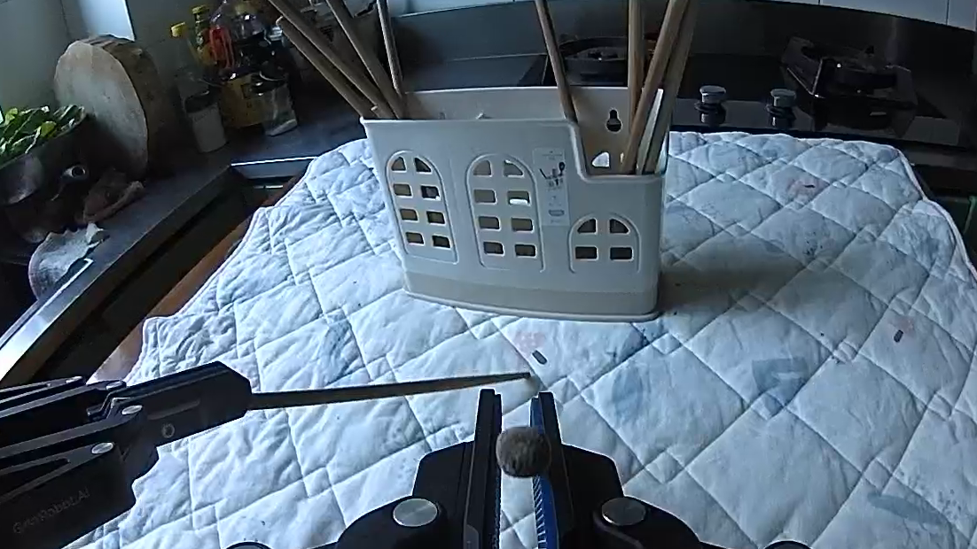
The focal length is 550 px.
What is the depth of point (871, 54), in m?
0.781
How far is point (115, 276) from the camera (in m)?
0.612
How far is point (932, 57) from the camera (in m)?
0.852
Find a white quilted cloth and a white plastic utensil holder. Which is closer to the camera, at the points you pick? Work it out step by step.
White quilted cloth: at (832, 386), depth ≈ 29.0 cm
White plastic utensil holder: at (507, 206), depth ≈ 34.1 cm
Compare the depths: 29.0 < 34.1
Answer: white quilted cloth
